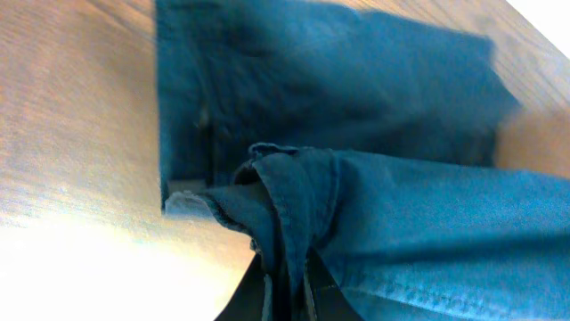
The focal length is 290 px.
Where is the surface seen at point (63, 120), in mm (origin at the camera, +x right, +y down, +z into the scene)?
(-167, -30, 213)

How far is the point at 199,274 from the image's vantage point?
24.9 cm

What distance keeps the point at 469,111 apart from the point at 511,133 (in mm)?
124

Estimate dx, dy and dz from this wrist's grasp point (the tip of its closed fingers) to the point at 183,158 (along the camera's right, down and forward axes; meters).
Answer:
(-0.089, -0.036, 0.153)

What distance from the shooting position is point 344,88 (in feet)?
1.082

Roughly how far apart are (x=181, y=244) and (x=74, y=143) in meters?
0.113

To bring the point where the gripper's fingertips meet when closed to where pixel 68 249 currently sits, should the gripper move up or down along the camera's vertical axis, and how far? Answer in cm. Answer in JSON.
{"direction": "down", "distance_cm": 3.1}

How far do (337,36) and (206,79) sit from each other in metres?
0.165

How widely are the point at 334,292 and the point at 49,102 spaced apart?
24.6 centimetres

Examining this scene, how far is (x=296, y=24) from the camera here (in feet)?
1.004

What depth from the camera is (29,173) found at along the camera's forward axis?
0.664ft

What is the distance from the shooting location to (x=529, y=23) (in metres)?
0.548

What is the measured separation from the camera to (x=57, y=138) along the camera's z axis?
0.211 metres

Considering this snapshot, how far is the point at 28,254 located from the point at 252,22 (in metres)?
0.263

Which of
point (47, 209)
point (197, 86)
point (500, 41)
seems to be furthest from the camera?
point (500, 41)

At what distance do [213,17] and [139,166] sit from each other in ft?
0.500

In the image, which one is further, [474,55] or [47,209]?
[474,55]

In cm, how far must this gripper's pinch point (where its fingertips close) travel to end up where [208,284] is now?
18.7

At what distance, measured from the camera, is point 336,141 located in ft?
1.042

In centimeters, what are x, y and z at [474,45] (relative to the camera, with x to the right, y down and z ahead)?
(30.0, -18.7, 46.1)

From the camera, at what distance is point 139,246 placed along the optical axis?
0.230 meters

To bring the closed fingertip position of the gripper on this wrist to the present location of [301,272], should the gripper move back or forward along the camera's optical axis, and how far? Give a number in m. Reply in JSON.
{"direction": "back", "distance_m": 0.018}

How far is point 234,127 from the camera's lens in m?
0.269

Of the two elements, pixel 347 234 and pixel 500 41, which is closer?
pixel 347 234

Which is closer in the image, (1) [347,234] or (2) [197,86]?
(1) [347,234]

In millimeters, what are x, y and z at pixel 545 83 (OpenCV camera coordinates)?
(507, -153, 563)

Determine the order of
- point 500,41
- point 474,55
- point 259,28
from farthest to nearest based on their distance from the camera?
point 500,41, point 474,55, point 259,28
